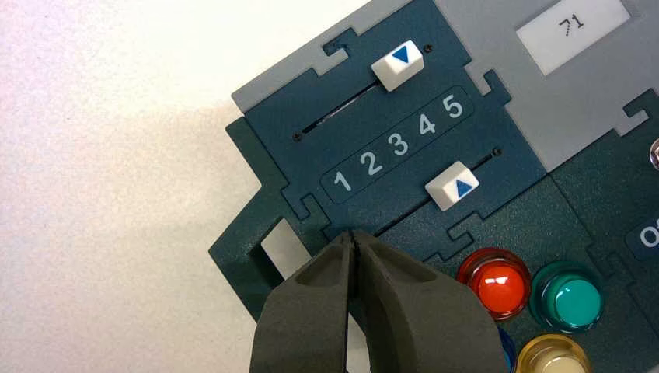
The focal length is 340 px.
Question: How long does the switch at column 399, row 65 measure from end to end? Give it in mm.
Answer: 18 millimeters.

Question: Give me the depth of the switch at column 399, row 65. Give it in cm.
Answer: 12.9 centimeters.

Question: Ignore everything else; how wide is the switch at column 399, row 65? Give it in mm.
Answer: 13 millimeters.

